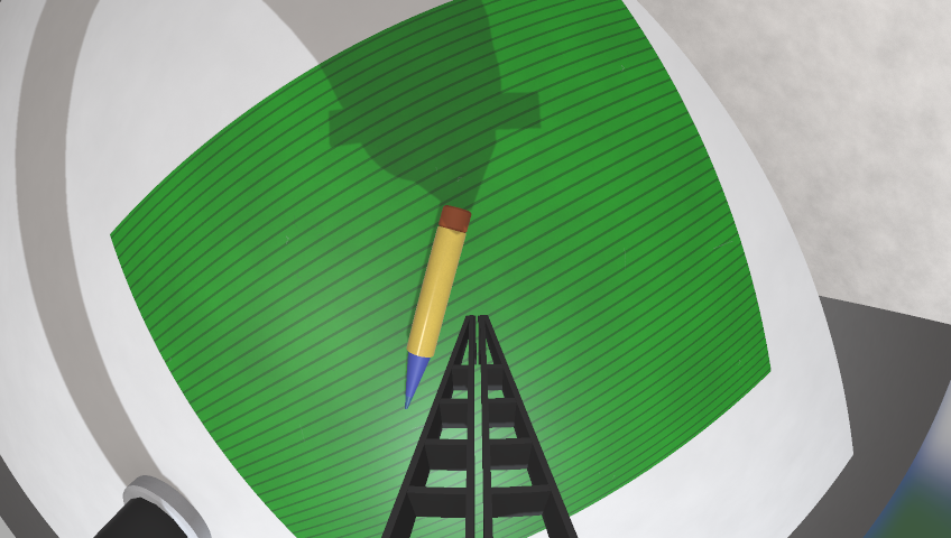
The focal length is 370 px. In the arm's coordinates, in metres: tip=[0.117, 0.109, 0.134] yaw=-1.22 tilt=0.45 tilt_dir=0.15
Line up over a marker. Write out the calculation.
Marker: at (435, 294)
Where the gripper would land: (466, 296)
Error right in the image ≈ -0.016 m
Error up in the image ≈ 0.004 m
Image right, in the arm's axes = (cos(yaw), sin(yaw)) = (cos(-1.22), sin(-1.22)) = (0.344, -0.939)
Image up, in the arm's axes = (-sin(yaw), cos(yaw)) = (0.939, 0.344)
Move = error right × image right + error up × image up = -0.016 × (0.344, -0.939) + 0.004 × (0.939, 0.344) = (-0.002, 0.016) m
Target = tip + move = (0.117, 0.109) + (-0.002, 0.016) = (0.115, 0.125) m
Length of the move = √((-0.002)² + 0.016²) = 0.016 m
Lined up to begin with (within 0.02 m)? 0.016 < 0.02, so yes
